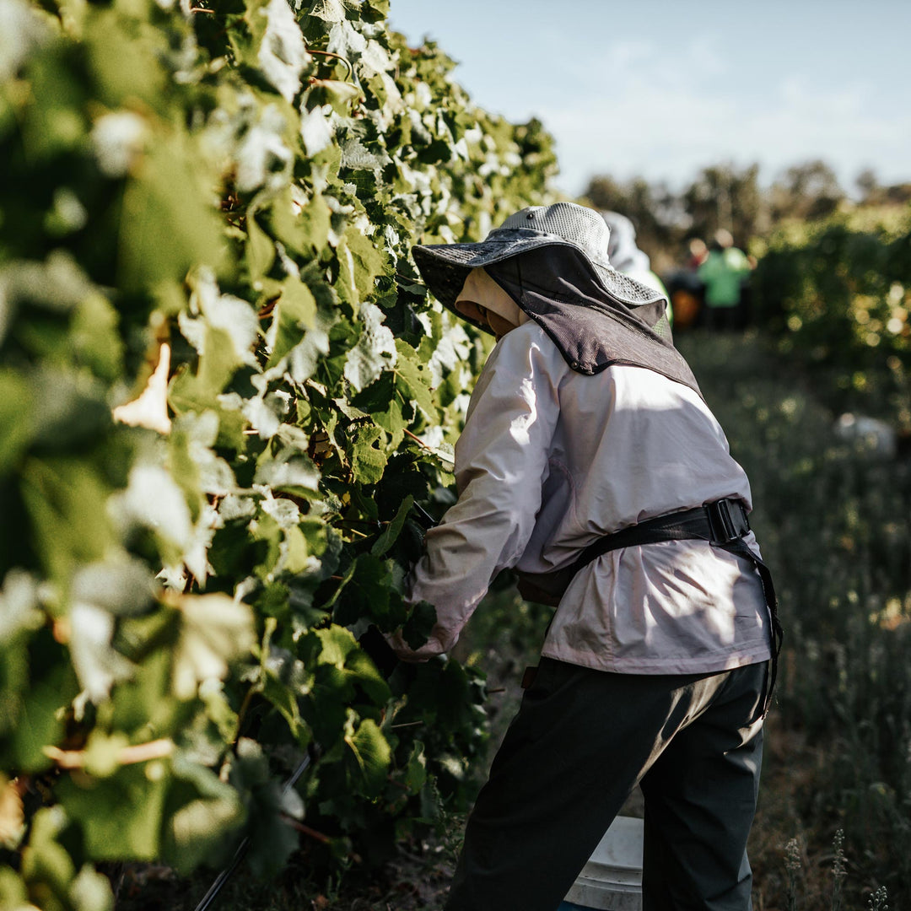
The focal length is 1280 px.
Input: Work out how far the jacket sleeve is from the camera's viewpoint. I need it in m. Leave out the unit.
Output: 1.84
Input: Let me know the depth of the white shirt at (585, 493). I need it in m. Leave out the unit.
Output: 1.90
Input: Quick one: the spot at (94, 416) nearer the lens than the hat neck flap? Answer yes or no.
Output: Yes.
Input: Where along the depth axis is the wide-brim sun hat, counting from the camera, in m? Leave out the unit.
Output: 2.00
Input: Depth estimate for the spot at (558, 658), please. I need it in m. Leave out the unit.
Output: 1.90
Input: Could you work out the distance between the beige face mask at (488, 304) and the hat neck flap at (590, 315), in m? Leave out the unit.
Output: 0.19
